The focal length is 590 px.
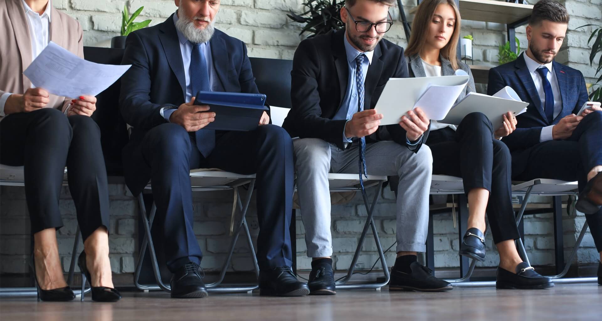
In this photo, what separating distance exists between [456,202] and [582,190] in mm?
696

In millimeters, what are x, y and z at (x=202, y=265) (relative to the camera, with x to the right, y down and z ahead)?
(-484, 517, 2900)

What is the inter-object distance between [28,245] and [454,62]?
2091 millimetres

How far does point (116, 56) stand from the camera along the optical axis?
2.49 metres

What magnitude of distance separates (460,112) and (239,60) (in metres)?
0.89

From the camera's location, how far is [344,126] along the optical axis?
2006mm

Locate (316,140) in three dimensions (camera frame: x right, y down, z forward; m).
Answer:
(0.05, -0.07, 2.03)

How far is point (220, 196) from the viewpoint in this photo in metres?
2.98

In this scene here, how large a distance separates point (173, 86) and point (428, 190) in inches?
39.7

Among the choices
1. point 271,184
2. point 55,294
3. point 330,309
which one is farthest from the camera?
point 271,184

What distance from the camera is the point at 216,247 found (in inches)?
116

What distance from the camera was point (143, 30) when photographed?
224 cm

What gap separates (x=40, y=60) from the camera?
1.60 m

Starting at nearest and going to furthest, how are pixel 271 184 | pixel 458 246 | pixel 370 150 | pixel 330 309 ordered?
1. pixel 330 309
2. pixel 271 184
3. pixel 370 150
4. pixel 458 246

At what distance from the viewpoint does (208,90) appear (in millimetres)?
2238

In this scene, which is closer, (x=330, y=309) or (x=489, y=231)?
(x=330, y=309)

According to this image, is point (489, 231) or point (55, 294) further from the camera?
point (489, 231)

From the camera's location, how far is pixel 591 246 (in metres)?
3.40

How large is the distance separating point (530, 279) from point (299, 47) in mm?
1192

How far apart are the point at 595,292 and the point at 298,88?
118 centimetres

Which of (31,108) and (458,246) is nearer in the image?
(31,108)

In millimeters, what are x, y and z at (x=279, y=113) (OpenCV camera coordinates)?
(-95, -208, 2629)

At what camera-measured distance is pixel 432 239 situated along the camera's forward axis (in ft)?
9.71
